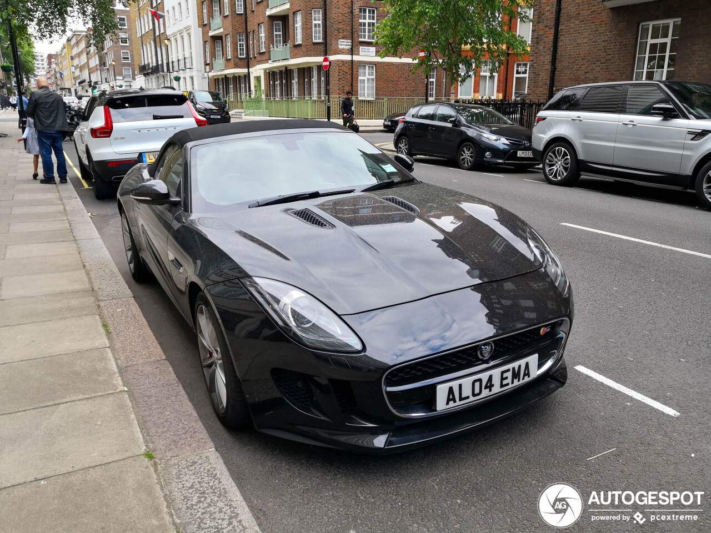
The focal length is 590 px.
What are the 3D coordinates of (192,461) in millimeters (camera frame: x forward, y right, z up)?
(2701, -750, -896)

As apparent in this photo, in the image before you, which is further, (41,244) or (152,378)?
(41,244)

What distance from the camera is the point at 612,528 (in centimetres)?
222

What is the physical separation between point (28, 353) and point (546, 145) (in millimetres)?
10086

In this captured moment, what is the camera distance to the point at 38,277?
18.3 ft

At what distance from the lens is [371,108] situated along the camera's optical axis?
35.5m

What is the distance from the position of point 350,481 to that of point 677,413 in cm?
175

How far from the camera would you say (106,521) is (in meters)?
2.28

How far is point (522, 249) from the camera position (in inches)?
121

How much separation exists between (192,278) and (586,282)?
11.6 ft

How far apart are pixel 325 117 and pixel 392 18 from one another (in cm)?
1654

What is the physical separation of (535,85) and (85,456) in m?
19.2

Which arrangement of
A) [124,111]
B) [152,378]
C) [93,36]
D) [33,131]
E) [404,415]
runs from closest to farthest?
[404,415], [152,378], [124,111], [33,131], [93,36]

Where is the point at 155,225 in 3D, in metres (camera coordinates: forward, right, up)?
(4.14, -1.41, 0.29)

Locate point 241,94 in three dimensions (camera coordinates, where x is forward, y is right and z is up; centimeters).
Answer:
(5306, -1032, 1560)

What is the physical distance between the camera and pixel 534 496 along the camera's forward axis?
2.40 meters

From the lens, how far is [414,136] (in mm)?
15320

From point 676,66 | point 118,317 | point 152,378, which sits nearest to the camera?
point 152,378

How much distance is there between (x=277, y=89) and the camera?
4597cm

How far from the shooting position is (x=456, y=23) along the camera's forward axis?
1820 cm

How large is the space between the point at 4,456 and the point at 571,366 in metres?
3.06

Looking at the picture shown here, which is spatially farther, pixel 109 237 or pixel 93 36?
pixel 93 36
